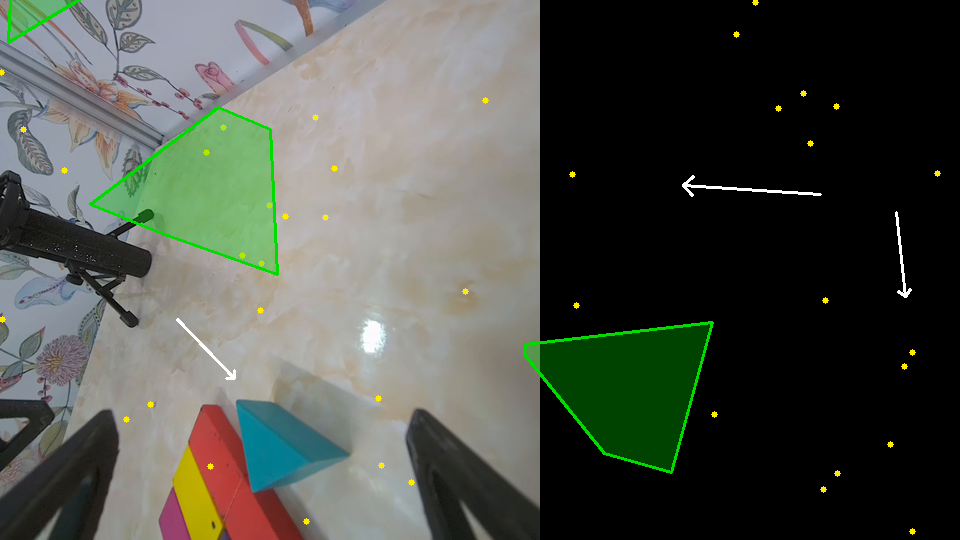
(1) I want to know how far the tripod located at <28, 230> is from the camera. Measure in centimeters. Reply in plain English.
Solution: The camera's distance to the tripod located at <28, 230> comes out to 31.9 centimeters.
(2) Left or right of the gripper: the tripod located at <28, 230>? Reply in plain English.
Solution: Relative to my fingers, the tripod located at <28, 230> is on my left.
